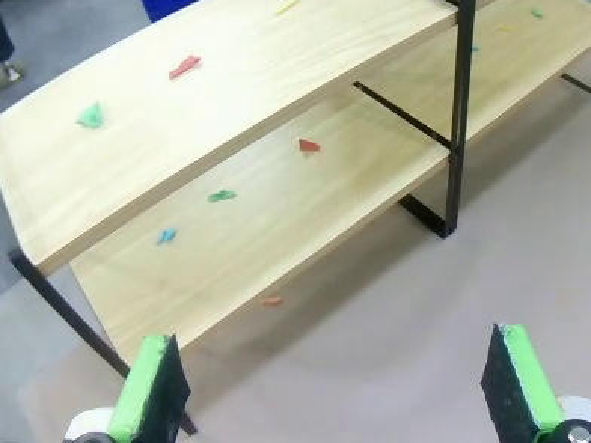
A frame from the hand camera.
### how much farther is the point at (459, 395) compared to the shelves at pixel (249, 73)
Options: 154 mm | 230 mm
154 mm

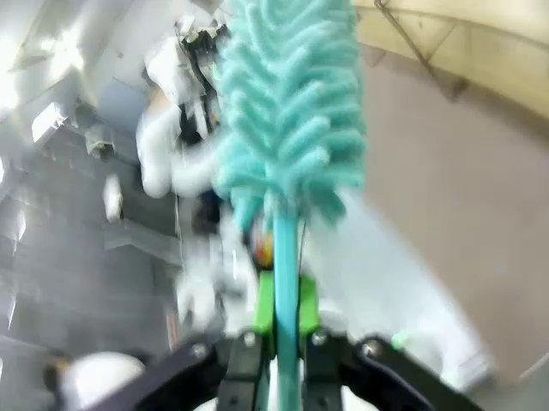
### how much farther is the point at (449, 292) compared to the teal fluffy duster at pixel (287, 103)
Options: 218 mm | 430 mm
430 mm

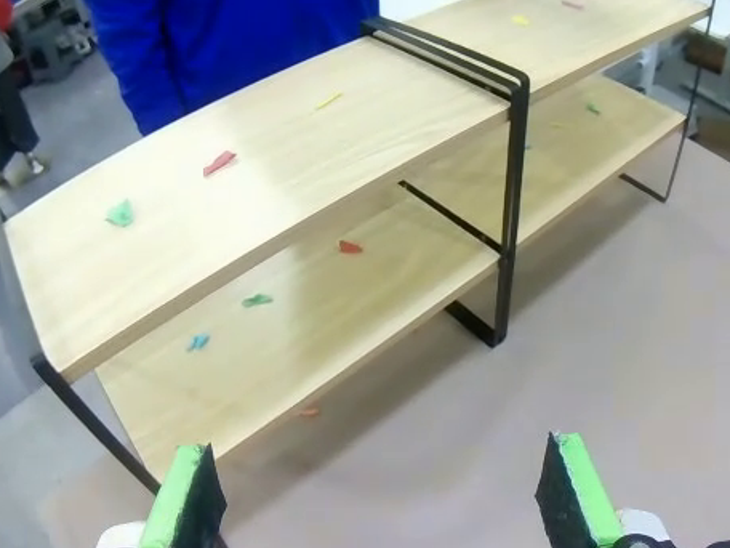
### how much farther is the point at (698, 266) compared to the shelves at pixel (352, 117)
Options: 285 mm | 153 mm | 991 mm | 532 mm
285 mm

